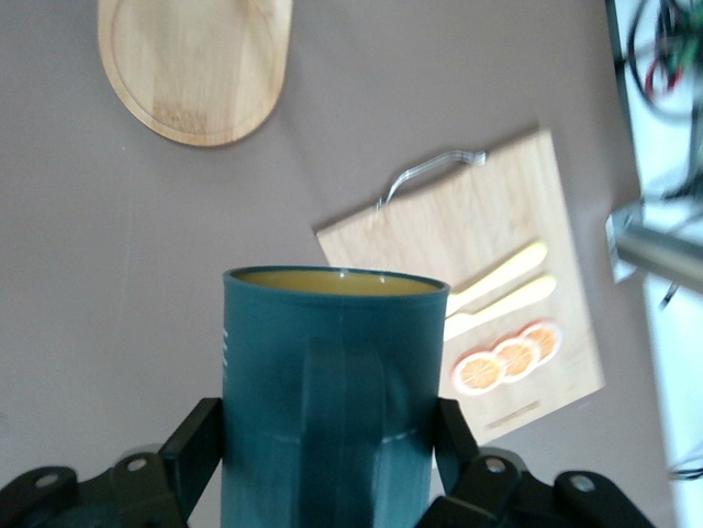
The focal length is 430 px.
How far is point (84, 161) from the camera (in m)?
0.347
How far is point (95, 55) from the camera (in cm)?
32.4
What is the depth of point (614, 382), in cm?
54.5
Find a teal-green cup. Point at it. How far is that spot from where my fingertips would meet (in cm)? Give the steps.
Where the fingertips would meet: at (328, 429), depth ≈ 16.4 cm
Teal-green cup: at (333, 351), depth ≈ 10.6 cm
Ahead = object depth − fingertip depth = 10.6 − 16.4 = -5.8 cm
Right of the fingertips ≈ 0.5 cm
Down from the fingertips ≈ -4.2 cm
Distance = √(ahead² + right² + down²) = √((-5.8)² + 0.5² + (-4.2)²) = 7.2 cm
